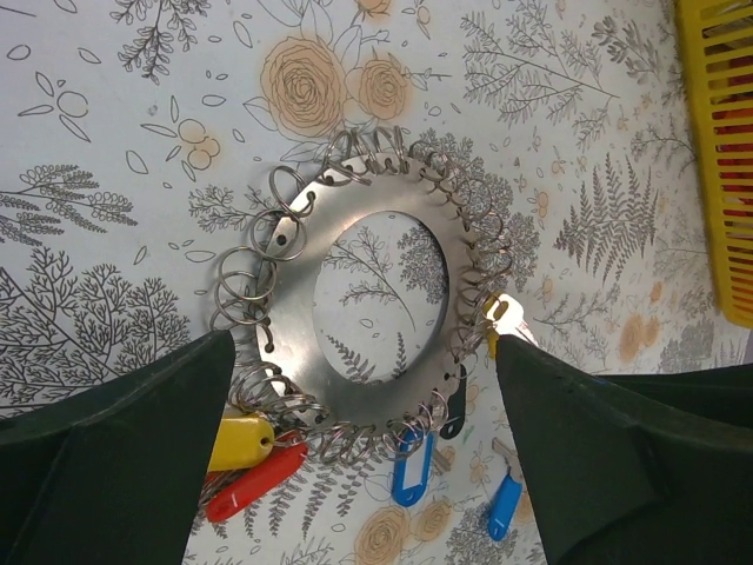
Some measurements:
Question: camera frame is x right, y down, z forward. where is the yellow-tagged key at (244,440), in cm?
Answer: (-5.0, 6.3, 18.8)

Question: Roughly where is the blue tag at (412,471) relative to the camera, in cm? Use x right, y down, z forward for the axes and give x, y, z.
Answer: (2.6, 10.5, 26.1)

